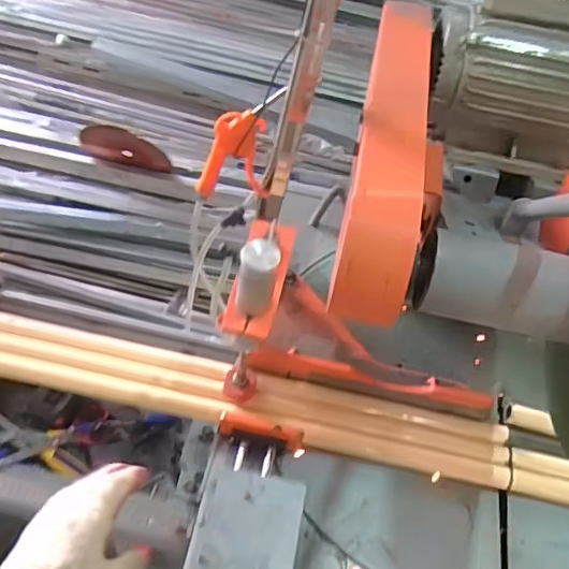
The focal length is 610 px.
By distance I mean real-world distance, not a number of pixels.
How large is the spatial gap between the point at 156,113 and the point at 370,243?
1726mm

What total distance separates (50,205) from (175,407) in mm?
1281

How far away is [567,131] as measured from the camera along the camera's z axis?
0.79 meters

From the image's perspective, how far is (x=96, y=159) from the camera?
1.88 m

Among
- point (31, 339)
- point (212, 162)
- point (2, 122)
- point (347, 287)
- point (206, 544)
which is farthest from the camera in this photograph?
point (2, 122)

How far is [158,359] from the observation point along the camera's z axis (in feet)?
2.73

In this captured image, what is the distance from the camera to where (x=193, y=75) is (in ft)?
7.07

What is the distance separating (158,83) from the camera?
83.71 inches

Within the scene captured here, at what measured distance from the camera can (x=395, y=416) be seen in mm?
799

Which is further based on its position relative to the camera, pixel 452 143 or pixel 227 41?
pixel 227 41

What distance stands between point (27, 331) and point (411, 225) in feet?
1.89

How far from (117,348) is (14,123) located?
150.3 centimetres

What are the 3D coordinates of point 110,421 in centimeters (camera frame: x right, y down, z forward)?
(-25.1, 19.7, 87.1)

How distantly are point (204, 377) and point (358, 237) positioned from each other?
36.1 centimetres

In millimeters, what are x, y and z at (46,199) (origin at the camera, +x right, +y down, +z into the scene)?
(-726, -260, 1849)

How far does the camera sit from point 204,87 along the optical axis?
2175mm

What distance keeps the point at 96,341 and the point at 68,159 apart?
123.6 centimetres

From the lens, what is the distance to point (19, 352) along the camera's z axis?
817 millimetres

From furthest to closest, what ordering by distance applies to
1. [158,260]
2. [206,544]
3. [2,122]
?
[2,122] → [158,260] → [206,544]

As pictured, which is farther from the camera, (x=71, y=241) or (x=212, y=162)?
(x=71, y=241)

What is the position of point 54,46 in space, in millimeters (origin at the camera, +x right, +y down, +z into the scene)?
(-860, -888, 2263)

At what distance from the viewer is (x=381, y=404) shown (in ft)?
2.65
